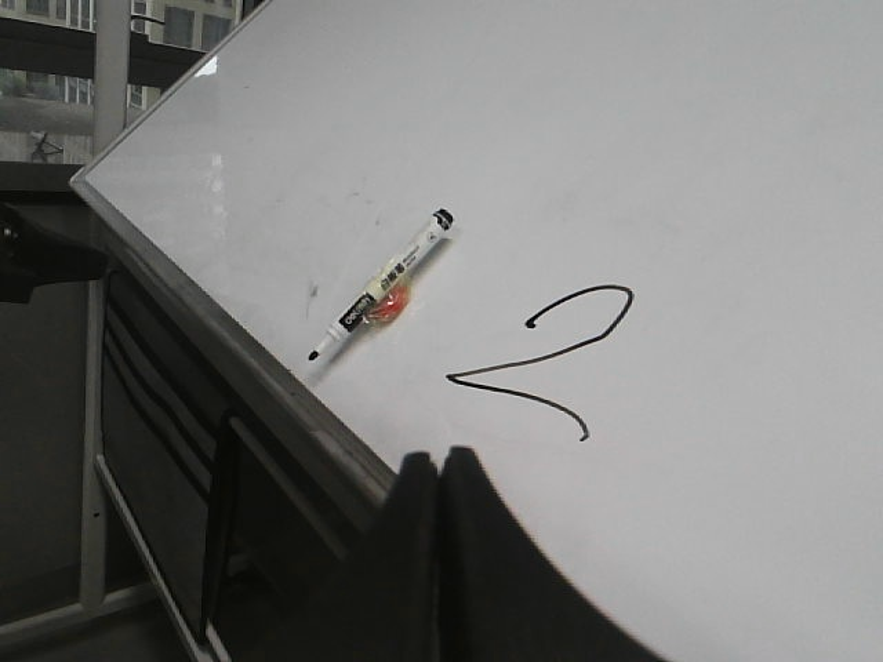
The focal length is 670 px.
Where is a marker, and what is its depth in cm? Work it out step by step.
Position in the image: (428, 237)
Edge pixels: (309, 359), (449, 214)
Size in pixels = √((449 - 309)² + (359 - 214)²) = 202 px
True size ≈ 13.6 cm
Distance = focal length · true size / size in pixels = 670 · 13.6 / 202 = 45.1 cm
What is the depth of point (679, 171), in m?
0.418
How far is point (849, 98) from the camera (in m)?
0.387
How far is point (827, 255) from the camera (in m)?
0.343
